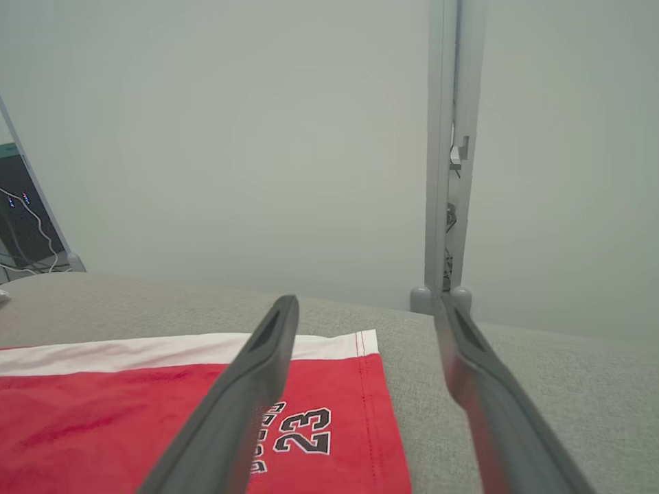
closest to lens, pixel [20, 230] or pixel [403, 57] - Pixel [403, 57]
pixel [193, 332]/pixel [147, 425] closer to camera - Pixel [147, 425]
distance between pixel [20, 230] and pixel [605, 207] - 2.043 m
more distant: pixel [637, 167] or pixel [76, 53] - Pixel [76, 53]
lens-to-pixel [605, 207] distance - 0.457 m
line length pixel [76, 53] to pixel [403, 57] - 0.639 m
